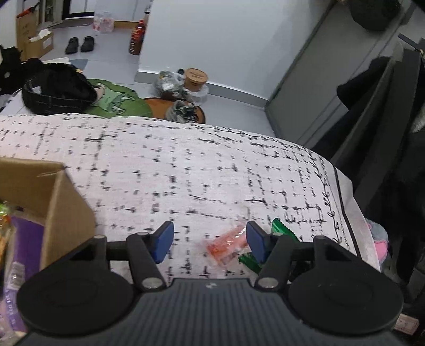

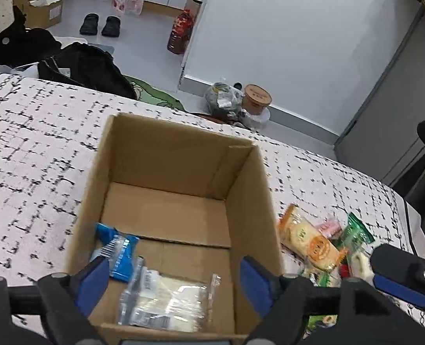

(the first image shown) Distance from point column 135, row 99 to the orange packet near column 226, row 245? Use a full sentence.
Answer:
The orange packet near column 226, row 245 and point column 135, row 99 sit about 39.2 in from each other.
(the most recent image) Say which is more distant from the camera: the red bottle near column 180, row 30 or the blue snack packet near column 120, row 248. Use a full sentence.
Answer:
As for the red bottle near column 180, row 30 and the blue snack packet near column 120, row 248, the farther away is the red bottle.
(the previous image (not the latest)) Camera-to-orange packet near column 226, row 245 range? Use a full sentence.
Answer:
Seen from the camera, the orange packet near column 226, row 245 lies at a depth of 7.5 in.
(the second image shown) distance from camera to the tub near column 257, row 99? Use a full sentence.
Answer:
The camera sees the tub near column 257, row 99 at a depth of 49.8 in.
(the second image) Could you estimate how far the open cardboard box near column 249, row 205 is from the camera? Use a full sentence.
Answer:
From where the picture was taken, the open cardboard box near column 249, row 205 is about 11.5 in away.
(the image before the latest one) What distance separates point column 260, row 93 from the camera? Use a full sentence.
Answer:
The estimated depth of point column 260, row 93 from the camera is 49.7 in.
